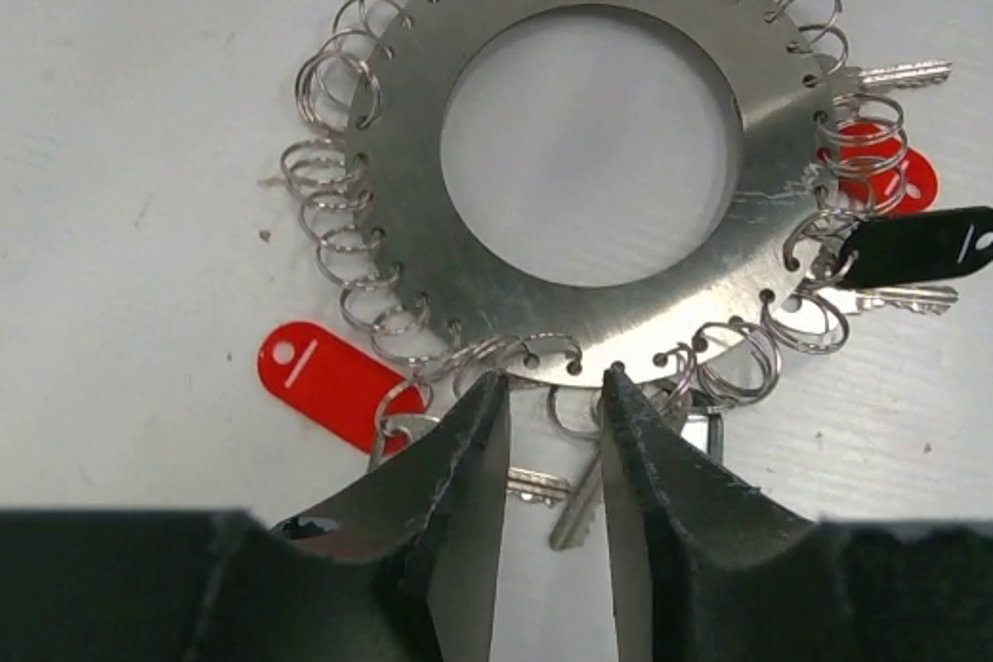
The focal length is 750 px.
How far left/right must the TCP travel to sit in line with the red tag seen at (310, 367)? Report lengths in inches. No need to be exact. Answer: left 3 inches
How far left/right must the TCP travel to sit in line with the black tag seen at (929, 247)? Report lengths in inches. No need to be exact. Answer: right 4 inches
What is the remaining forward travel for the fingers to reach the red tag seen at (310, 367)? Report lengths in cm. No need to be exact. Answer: 3 centimeters
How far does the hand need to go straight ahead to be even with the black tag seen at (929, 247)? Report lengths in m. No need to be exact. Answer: 0.06 meters
